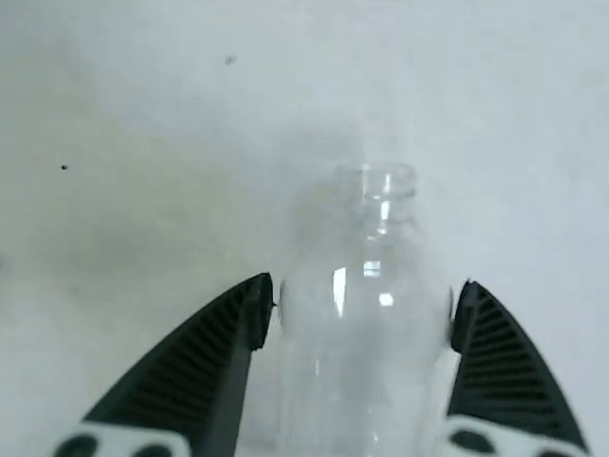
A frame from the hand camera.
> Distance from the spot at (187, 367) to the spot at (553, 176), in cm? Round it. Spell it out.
eleven centimetres
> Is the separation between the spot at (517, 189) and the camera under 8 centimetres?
no
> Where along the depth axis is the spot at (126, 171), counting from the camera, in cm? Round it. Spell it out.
twelve centimetres
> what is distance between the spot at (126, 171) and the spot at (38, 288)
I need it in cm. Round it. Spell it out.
five centimetres
